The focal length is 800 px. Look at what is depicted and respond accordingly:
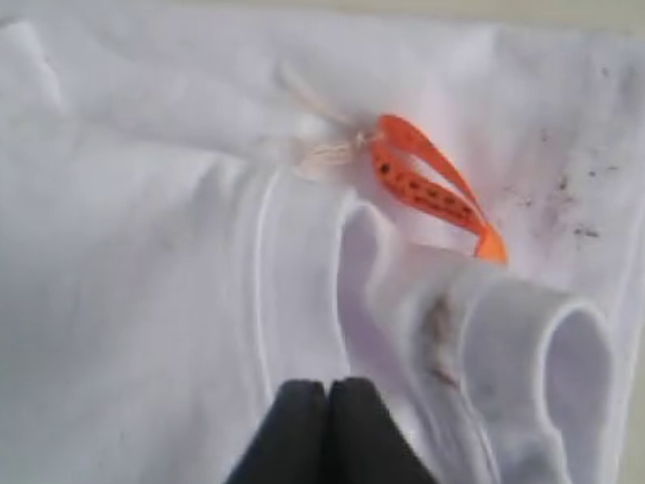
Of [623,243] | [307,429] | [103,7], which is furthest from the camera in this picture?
[103,7]

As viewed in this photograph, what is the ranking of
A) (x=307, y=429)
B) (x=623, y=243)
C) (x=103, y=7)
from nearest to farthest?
(x=307, y=429) → (x=623, y=243) → (x=103, y=7)

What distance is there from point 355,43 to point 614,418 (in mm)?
114

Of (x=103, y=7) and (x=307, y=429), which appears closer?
(x=307, y=429)

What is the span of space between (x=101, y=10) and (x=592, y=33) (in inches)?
5.23

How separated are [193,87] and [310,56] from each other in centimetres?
3.4

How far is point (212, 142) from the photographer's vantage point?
21.8 centimetres

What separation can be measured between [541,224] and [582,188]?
0.013m

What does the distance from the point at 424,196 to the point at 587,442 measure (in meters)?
0.070

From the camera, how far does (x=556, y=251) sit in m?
0.201

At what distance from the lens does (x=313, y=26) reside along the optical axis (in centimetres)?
21.4

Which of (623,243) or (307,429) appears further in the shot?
(623,243)

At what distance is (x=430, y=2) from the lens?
20.9 cm

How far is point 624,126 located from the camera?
0.653 ft

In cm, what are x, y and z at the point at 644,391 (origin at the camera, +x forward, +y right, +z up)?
(19.7, 7.8, -3.6)

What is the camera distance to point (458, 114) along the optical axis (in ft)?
0.678

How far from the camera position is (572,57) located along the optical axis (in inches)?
7.94

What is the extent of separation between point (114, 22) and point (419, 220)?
4.02 inches

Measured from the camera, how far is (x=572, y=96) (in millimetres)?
201

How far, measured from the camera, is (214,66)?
21.9cm

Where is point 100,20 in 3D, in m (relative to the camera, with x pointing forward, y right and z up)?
(0.226, -0.063, 0.063)

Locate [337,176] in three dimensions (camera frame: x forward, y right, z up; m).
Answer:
(0.212, 0.004, 0.017)
